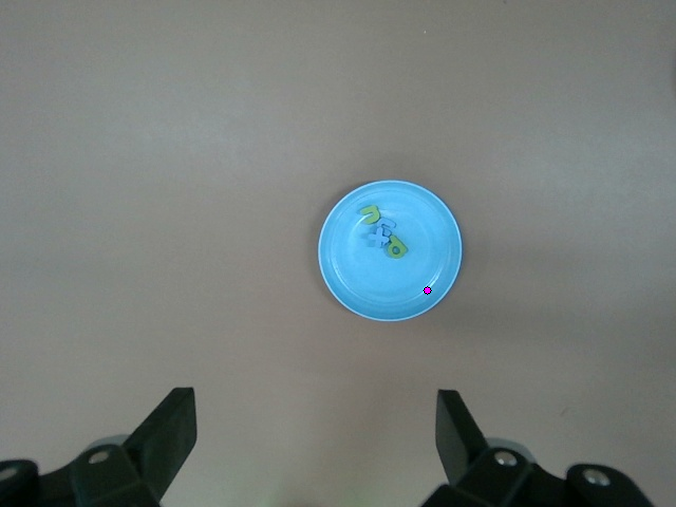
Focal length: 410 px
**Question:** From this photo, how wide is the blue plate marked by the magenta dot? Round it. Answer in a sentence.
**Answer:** In reality, the blue plate marked by the magenta dot is 20 centimetres wide.

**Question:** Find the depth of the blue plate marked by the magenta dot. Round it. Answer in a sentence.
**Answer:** The camera is separated from the blue plate marked by the magenta dot by 59 centimetres.

